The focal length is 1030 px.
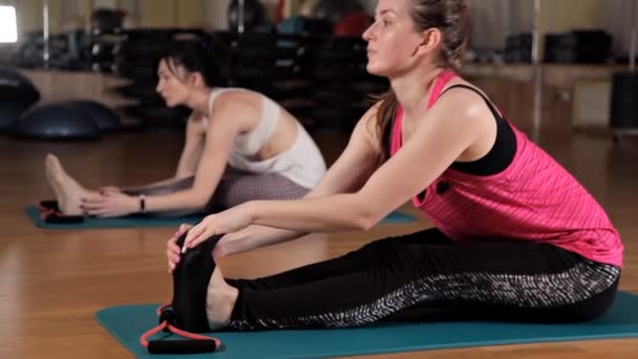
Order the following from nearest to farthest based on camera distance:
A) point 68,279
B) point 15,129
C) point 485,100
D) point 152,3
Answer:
point 485,100 → point 68,279 → point 15,129 → point 152,3

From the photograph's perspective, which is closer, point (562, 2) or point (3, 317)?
point (3, 317)

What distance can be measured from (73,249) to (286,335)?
4.27 ft

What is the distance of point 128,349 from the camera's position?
1975 mm

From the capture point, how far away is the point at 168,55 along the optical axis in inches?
137

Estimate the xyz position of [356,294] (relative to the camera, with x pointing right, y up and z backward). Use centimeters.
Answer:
(8, -23, -209)

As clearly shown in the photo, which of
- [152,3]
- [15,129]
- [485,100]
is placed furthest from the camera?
[152,3]

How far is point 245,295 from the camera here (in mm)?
2062

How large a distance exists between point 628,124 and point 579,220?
5.71 meters

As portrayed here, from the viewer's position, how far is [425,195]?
2143mm

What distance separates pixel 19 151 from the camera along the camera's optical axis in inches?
248

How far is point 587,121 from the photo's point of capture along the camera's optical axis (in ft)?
28.5

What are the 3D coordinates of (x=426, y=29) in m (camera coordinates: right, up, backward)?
(0.21, 0.29, -2.03)

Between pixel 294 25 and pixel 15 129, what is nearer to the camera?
pixel 15 129

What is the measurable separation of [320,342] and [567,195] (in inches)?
23.5

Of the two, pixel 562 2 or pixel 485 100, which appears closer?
pixel 485 100

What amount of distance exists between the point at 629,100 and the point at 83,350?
244 inches

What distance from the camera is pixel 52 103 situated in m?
7.25

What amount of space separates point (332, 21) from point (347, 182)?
7.06 meters

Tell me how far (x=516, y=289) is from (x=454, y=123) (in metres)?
0.43

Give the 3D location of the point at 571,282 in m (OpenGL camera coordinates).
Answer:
(0.53, -0.22, -2.15)

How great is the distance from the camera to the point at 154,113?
8.14m

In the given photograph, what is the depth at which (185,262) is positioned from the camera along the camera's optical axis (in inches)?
75.9
